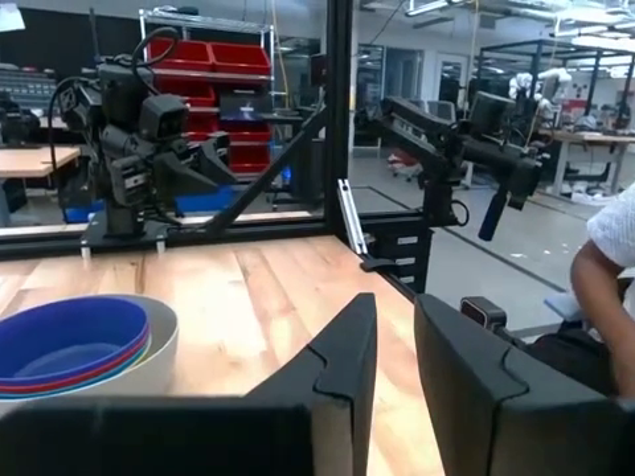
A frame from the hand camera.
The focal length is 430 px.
Pick the farther one: the dark blue bowl located at (57,336) or the grey bowl located at (159,357).
the dark blue bowl
The surface at (241,160) is it farther from camera than the surface at (263,369)? Return a boolean.
true
Out of the surface at (438,261) and the surface at (341,241), which one is the farther away?
the surface at (438,261)
How much is the distance from the dark blue bowl located at (57,336) to the grey bowl located at (159,357) (mm)?
121 mm
